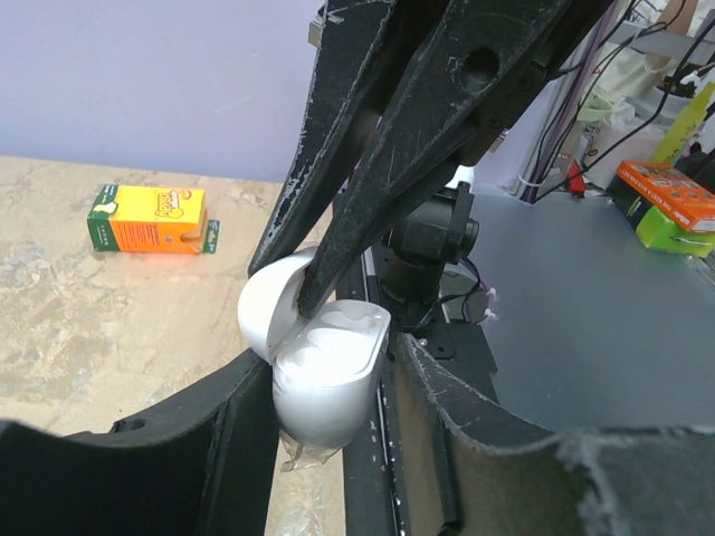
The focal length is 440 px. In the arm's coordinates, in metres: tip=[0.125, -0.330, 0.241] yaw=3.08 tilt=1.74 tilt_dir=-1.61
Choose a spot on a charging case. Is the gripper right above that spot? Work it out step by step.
Charging case: at (326, 357)
Spot straight below the gripper: (340, 343)
Gap right in the picture ≈ -0.004 m
Gap up in the picture ≈ -0.029 m
Picture right, in the arm's axes = (cos(yaw), sin(yaw)) = (cos(3.08), sin(3.08)) = (-0.998, 0.062)
Picture up, in the arm's axes = (-sin(yaw), cos(yaw)) = (-0.062, -0.998)
Move = gap right · picture right + gap up · picture up = -0.004 · (-0.998, 0.062) + (-0.029) · (-0.062, -0.998) = (0.006, 0.029) m
Target = tip + move = (0.125, -0.330) + (0.006, 0.029) = (0.131, -0.301) m
Length of the move = √(0.006² + 0.029²) = 0.030 m
Lined up (within 0.02 m)? 0.030 ≥ 0.02, so no
